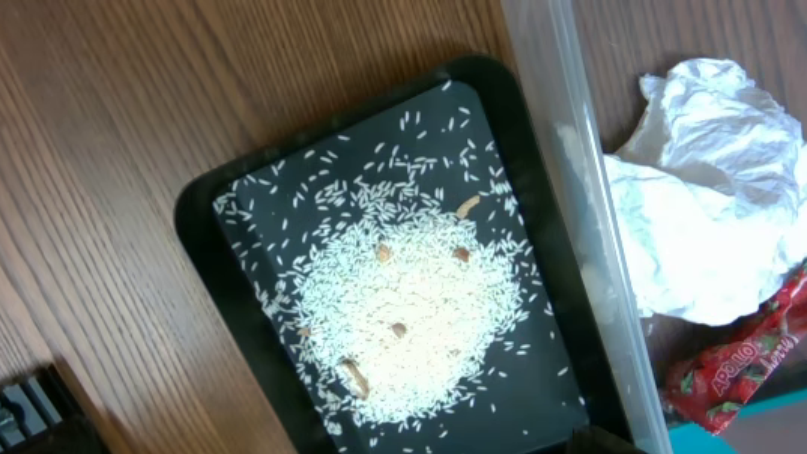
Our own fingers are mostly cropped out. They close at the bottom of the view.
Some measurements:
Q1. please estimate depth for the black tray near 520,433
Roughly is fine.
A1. 333 millimetres, roughly.

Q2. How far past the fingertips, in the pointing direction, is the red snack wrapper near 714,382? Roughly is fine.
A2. I'd say 145 millimetres.

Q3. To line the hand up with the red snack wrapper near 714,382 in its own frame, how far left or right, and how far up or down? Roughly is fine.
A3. You'd move 214 millimetres right and 102 millimetres down.

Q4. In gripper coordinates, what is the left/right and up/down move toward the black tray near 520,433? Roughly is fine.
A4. It's 128 millimetres right and 174 millimetres down.

